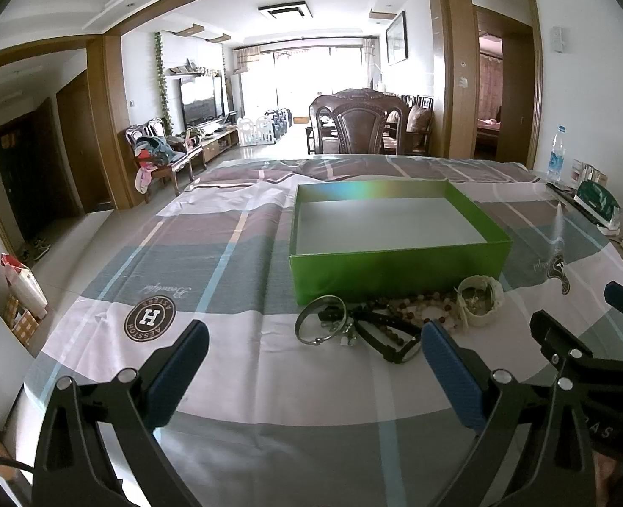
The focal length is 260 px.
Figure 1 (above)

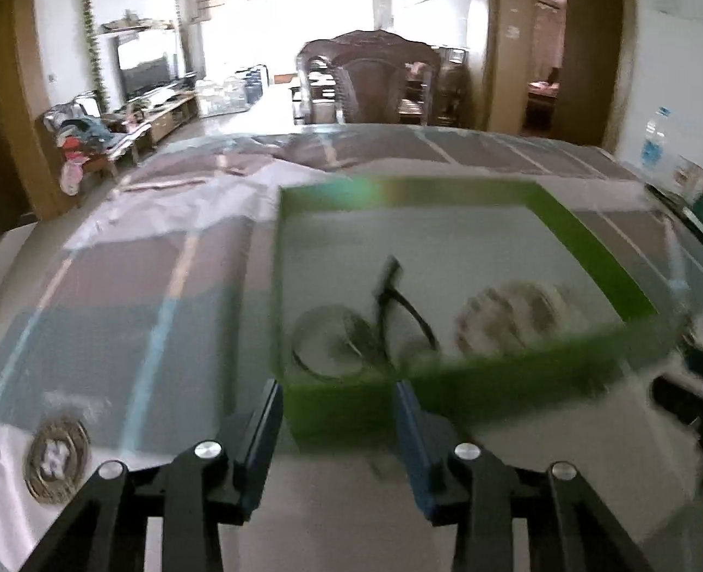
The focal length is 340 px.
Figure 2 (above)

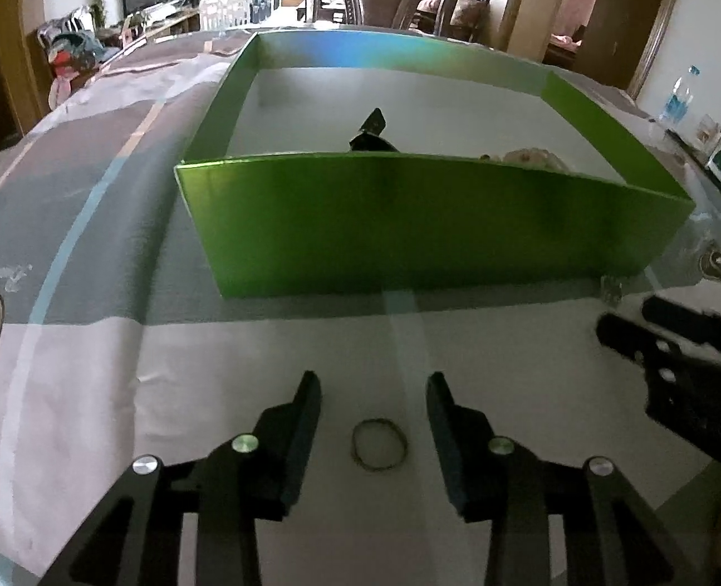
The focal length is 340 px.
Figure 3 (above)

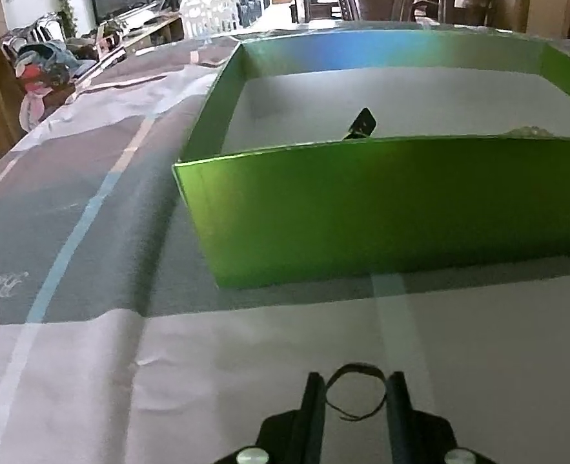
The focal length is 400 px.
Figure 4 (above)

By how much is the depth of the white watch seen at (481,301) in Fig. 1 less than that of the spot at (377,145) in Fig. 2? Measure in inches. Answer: 12.7 in
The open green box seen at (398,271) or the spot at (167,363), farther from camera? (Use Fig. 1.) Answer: the open green box seen at (398,271)
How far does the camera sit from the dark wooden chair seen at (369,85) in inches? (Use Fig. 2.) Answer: 35.7 in
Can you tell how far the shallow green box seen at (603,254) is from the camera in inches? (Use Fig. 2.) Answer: 9.3 in
